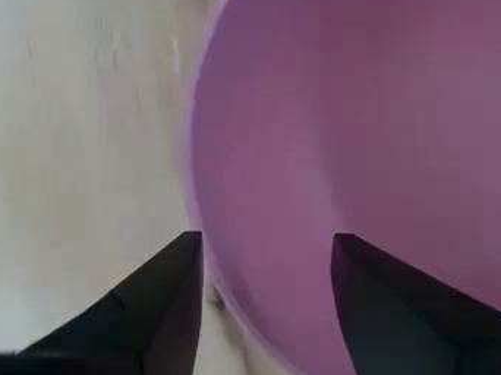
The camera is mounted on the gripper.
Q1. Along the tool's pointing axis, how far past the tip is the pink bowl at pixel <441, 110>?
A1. approx. 2.8 inches

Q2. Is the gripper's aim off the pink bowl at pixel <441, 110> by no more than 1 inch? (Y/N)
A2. N

